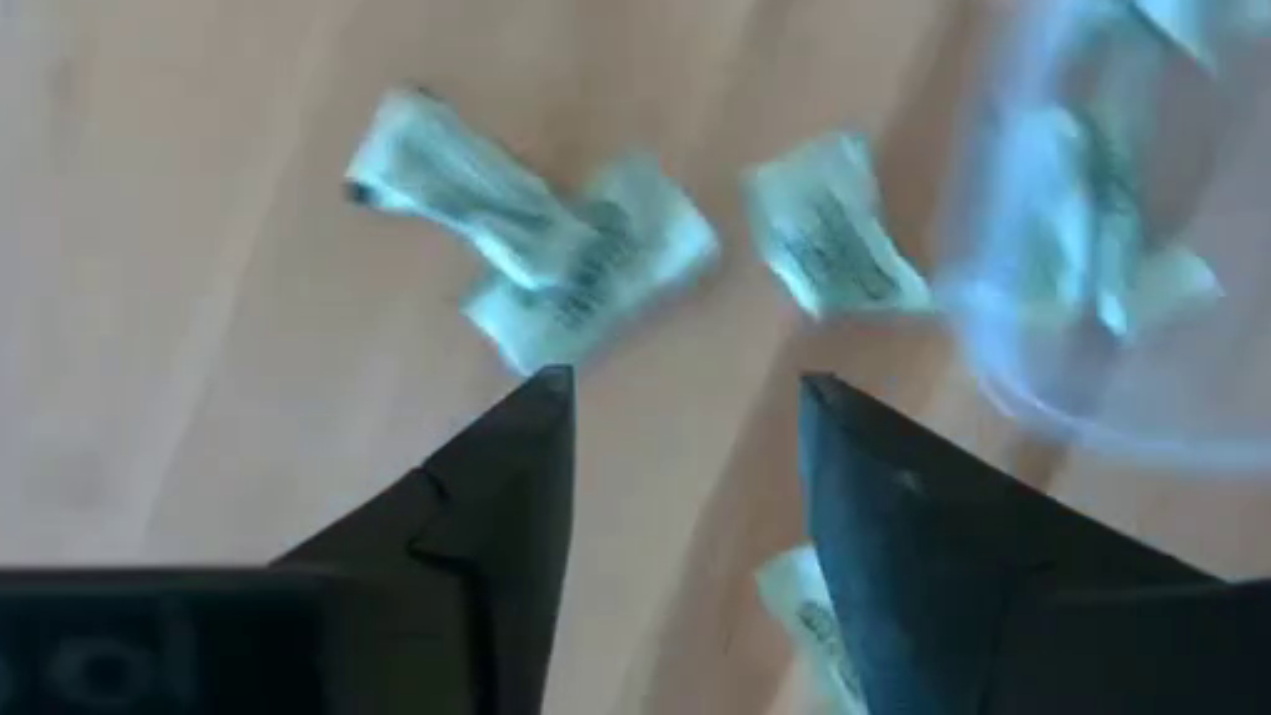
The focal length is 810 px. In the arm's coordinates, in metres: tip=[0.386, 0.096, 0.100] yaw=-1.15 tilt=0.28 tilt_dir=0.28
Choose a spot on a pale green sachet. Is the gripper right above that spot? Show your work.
Pale green sachet: pixel (649, 252)
Where the gripper would land: (650, 319)
Error right in the picture ≈ -0.001 m
Error up in the picture ≈ 0.018 m
Picture right, in the arm's axes = (cos(yaw), sin(yaw)) = (cos(-1.15), sin(-1.15)) = (0.408, -0.913)
Picture up, in the arm's axes = (-sin(yaw), cos(yaw)) = (0.913, 0.408)
Move = error right × picture right + error up × picture up = -0.001 × (0.408, -0.913) + 0.018 × (0.913, 0.408) = (0.016, 0.008) m
Target = tip + move = (0.386, 0.096) + (0.016, 0.008) = (0.402, 0.104) m
Length of the move = √(0.016² + 0.008²) = 0.018 m
Lined up (within 0.02 m)? 0.018 < 0.02, so yes
